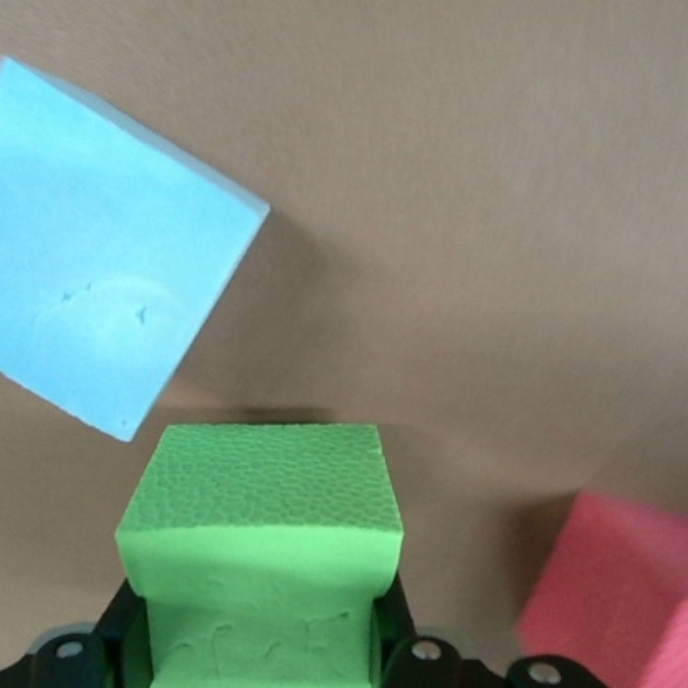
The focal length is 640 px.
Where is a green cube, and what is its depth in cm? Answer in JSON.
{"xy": [260, 533], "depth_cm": 13.0}
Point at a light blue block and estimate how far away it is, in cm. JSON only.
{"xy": [76, 257], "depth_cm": 13.4}
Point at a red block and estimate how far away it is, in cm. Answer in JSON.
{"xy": [657, 599], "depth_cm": 16.7}
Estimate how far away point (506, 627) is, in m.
0.23
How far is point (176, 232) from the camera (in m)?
0.13
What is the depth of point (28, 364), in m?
0.14
